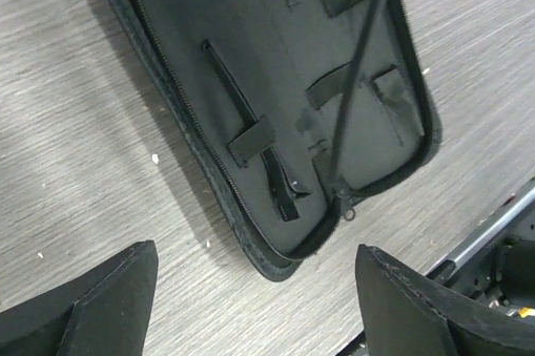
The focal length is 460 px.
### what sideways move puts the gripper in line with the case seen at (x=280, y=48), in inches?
Right: 0.6 inches.

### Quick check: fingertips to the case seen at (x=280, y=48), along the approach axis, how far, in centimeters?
Approx. 18.5 centimeters.

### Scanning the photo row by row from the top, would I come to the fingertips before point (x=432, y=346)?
Yes.

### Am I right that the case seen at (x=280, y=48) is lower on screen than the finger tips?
No.

